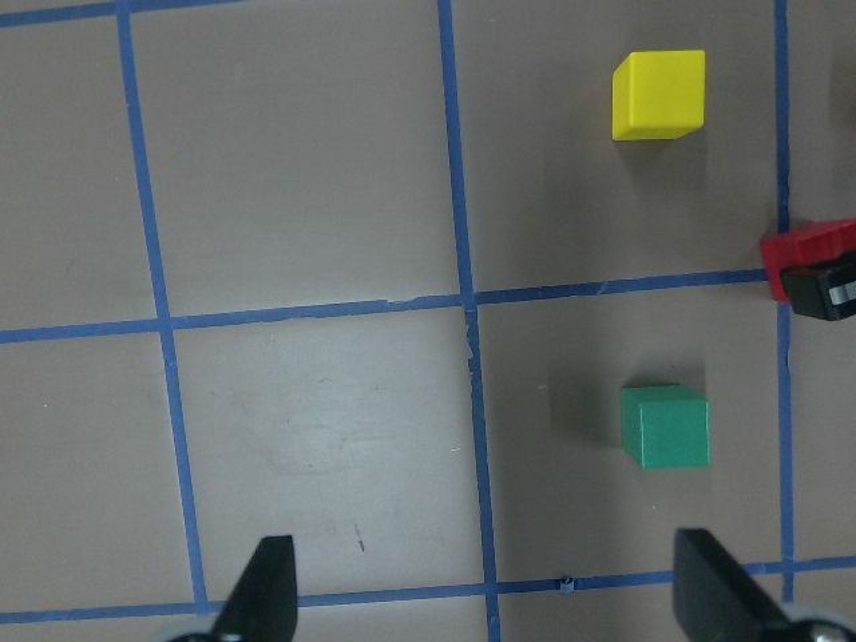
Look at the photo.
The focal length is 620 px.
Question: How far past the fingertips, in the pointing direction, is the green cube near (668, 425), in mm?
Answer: Still 280 mm.

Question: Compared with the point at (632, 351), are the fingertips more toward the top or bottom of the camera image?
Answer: The fingertips are closer to the bottom edge than the point at (632, 351).

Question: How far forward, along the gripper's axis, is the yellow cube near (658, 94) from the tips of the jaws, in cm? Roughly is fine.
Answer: Approximately 27 cm.

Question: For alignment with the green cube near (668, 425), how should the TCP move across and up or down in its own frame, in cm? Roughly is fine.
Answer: Move 16 cm right and 5 cm down.

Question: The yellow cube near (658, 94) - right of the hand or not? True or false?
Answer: true

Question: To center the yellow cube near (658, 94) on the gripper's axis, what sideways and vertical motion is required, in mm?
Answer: You'd move 140 mm right and 183 mm up.

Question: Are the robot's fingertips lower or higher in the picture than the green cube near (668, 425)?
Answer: In the picture, the robot's fingertips appear lower than the green cube near (668, 425).

